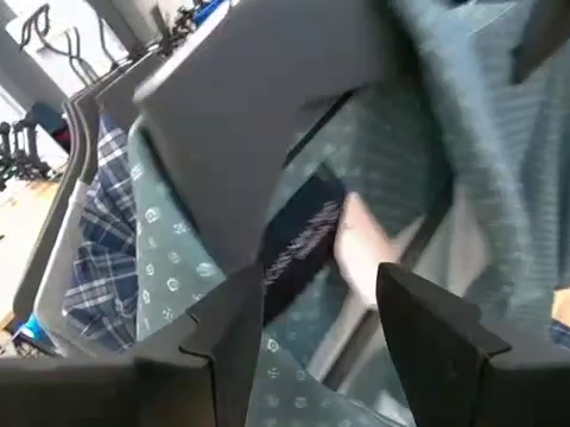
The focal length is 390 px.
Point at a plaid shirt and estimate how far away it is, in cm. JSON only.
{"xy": [102, 292], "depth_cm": 32.1}
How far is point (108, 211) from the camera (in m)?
0.319
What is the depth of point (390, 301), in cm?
9.5
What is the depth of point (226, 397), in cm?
6.5
